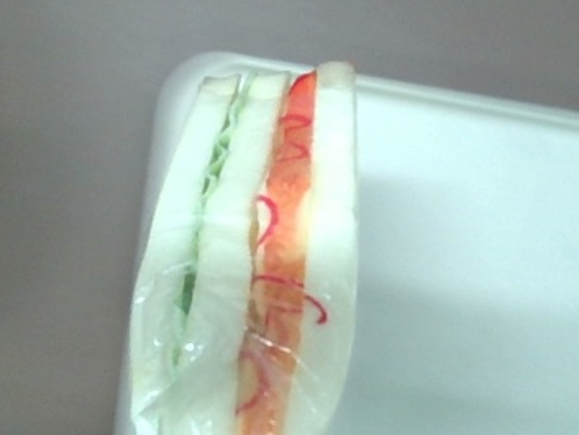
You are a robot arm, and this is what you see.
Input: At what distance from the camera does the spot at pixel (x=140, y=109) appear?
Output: ~349 millimetres
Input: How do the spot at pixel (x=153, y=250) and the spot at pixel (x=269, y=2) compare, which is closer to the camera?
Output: The spot at pixel (x=153, y=250)
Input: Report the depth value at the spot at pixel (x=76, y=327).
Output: ~361 millimetres
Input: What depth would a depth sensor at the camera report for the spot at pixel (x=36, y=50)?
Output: ~347 millimetres
